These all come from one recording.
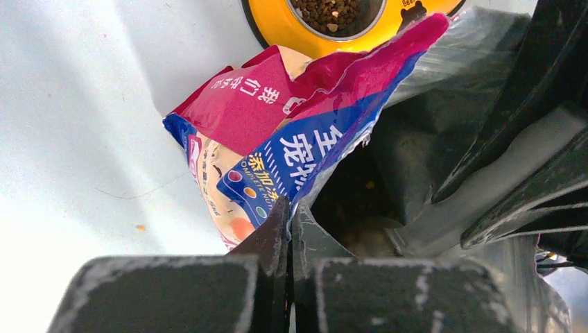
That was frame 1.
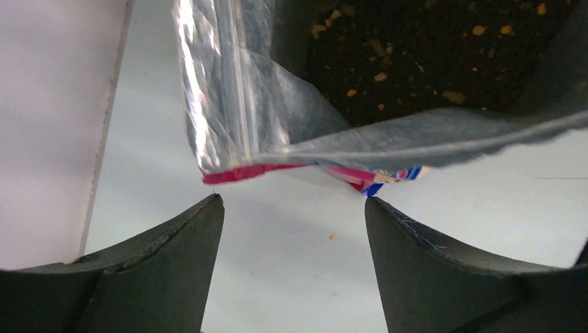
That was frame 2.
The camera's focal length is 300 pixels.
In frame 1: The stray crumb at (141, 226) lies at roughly 36 centimetres from the camera.
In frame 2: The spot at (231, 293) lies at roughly 48 centimetres from the camera.
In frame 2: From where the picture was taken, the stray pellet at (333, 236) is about 42 centimetres away.
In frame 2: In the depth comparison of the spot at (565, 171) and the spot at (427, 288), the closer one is the spot at (427, 288).
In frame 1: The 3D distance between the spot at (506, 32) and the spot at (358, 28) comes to 26 centimetres.
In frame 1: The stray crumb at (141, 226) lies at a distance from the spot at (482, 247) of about 35 centimetres.
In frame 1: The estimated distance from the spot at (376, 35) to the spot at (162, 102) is 28 centimetres.
